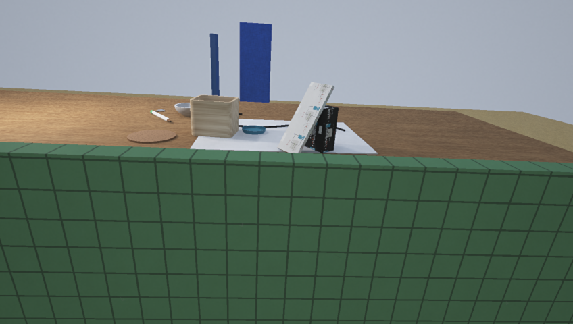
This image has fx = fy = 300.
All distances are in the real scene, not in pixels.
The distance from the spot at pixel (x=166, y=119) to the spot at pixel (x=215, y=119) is 0.197 meters.
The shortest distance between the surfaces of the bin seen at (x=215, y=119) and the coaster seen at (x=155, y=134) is 0.033 meters.
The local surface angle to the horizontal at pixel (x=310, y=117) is 57°.
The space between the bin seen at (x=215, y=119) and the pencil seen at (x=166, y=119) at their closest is 0.089 meters.
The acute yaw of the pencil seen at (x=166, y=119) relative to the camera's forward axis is 42°.
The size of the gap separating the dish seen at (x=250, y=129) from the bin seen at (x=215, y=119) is 0.009 meters.
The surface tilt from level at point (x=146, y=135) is 0°.
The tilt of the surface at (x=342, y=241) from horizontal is 90°.
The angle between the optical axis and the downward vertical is 70°.
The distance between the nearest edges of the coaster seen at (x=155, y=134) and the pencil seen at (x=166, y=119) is 0.076 meters.
